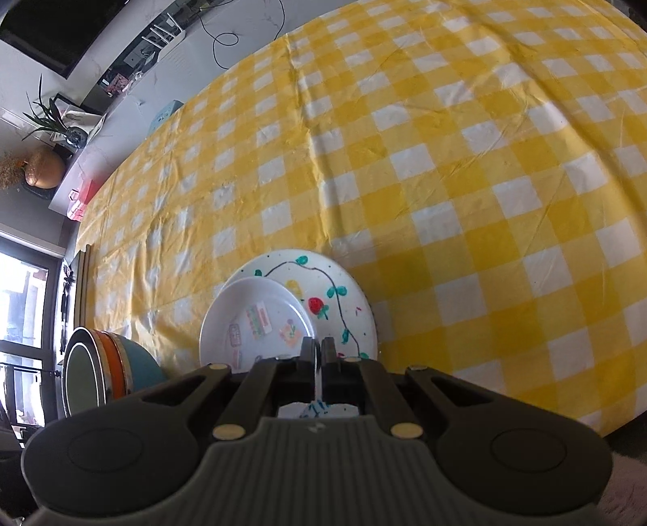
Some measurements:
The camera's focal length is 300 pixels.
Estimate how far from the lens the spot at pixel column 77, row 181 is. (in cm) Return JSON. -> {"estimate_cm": 154.3}
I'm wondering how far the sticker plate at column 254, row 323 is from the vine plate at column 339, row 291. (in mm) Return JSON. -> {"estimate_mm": 58}
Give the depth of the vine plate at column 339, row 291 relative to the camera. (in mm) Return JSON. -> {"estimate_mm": 194}
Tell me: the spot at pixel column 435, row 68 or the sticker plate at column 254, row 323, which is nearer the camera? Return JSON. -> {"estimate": "sticker plate at column 254, row 323"}
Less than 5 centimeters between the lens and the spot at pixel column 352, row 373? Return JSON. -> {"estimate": false}
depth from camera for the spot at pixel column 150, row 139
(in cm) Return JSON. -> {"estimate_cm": 47.7}
